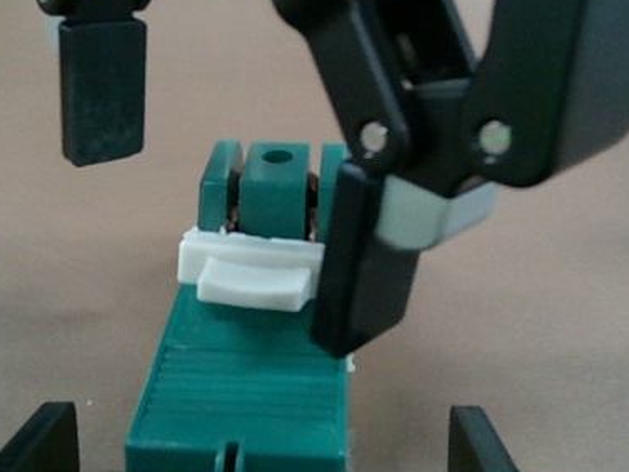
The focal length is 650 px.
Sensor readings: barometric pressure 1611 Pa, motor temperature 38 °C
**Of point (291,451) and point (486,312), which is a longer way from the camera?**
point (486,312)

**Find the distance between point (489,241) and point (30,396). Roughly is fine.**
~16cm

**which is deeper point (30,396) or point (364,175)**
point (30,396)

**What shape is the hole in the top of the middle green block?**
Round

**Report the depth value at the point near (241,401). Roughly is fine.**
~13cm

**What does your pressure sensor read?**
My pressure sensor reads 1611 Pa.

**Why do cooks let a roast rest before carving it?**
Resting lets the juices settle back into the meat, so less runs out when it's cut.

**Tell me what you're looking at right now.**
I see a green plastic device with a white piece across it, standing on a plain brownish surface, with black gripper fingers in front of it.

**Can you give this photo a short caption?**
A black gripper reaches around a plastic device on a plain surface.

